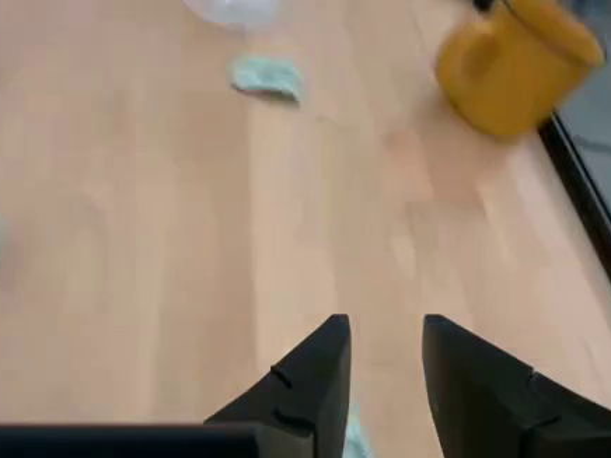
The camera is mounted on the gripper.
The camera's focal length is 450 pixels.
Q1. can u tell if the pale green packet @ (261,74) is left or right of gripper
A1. left

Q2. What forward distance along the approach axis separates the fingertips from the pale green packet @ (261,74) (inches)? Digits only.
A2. 10

